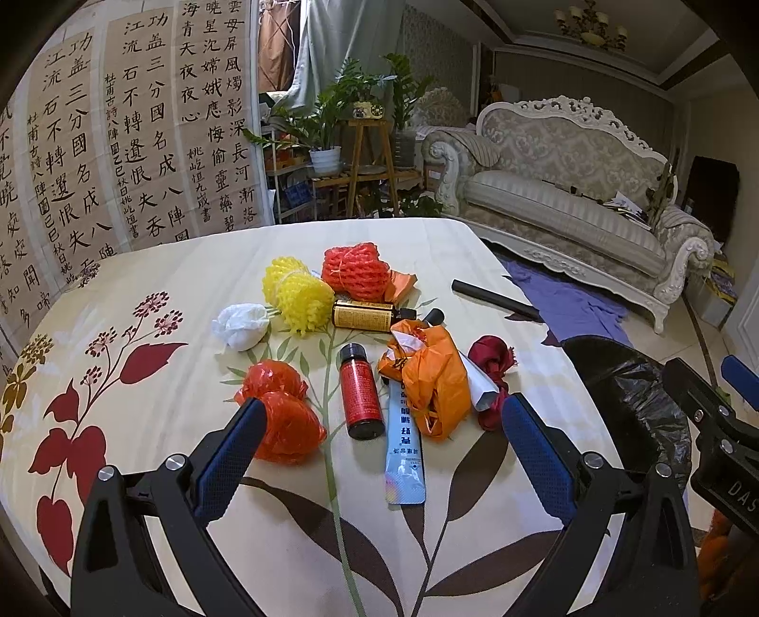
Tell me whether the orange bag at pixel [422, 359] has to head closer to the camera or farther from the camera to reach the black tube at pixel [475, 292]. Answer in JSON.
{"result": "farther"}

Is the orange bag at pixel [422, 359] too wide for a 1 inch grip? Answer in JSON.
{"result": true}

How does the black tube compare with the red bottle in distance from the camera? Answer closer or farther. Answer in JSON.
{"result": "farther"}

Compared with 2.2 inches, is the red bottle wider? Answer in JSON.
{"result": false}

